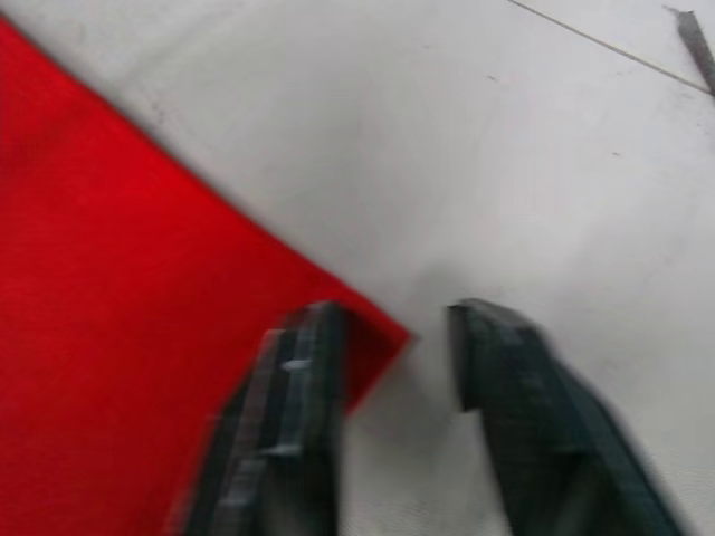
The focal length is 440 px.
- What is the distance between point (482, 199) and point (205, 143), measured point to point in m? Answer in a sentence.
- That's roughly 0.08 metres.
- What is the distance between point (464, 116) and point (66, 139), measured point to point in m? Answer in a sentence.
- That's roughly 0.11 metres.
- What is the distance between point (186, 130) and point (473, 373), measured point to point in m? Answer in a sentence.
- That's roughly 0.10 metres.
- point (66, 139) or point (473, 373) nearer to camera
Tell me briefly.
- Point (473, 373).
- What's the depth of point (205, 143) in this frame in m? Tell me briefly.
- Around 0.12 metres.
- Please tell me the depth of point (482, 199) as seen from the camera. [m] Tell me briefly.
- Approximately 0.12 metres.
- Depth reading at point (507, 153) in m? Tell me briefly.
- Depth: 0.12 metres.
